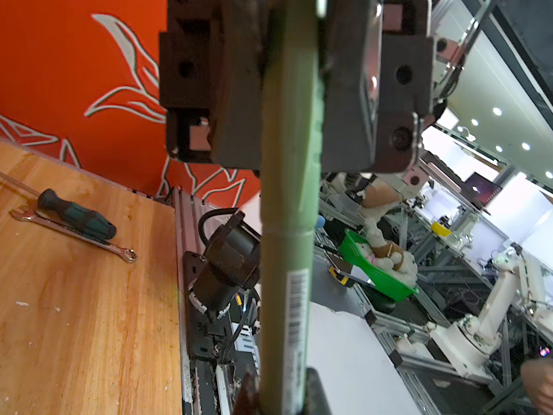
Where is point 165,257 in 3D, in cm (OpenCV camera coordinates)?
(-18.5, 7.7, 53.9)

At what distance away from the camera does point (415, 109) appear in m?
0.12

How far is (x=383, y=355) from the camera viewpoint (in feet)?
2.40

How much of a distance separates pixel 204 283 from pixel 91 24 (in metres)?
0.46

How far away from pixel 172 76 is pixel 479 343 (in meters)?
1.02

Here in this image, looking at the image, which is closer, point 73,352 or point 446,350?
point 73,352

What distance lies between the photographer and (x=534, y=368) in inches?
30.11

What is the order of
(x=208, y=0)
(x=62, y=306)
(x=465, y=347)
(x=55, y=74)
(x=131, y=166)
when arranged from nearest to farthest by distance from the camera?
(x=208, y=0)
(x=62, y=306)
(x=55, y=74)
(x=131, y=166)
(x=465, y=347)

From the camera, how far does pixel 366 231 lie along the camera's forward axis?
1.48 meters

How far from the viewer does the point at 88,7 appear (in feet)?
1.75

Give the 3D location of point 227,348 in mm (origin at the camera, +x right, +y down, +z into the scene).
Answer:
(-66, 178, 440)

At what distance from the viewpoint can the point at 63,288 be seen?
389 mm

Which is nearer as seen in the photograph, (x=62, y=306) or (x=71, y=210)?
(x=62, y=306)

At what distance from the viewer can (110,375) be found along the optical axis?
0.35 meters

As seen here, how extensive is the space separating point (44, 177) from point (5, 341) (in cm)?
28.4

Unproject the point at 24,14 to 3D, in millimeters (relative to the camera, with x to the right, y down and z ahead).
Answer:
(-411, -293, 515)

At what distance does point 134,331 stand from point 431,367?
2.313 ft

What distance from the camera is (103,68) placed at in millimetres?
586

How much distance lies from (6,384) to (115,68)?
496mm

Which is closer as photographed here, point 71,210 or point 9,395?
point 9,395

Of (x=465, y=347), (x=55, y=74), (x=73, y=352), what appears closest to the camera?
(x=73, y=352)

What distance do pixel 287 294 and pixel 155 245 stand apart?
0.53 metres

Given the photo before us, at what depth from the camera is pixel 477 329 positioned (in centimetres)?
86.9
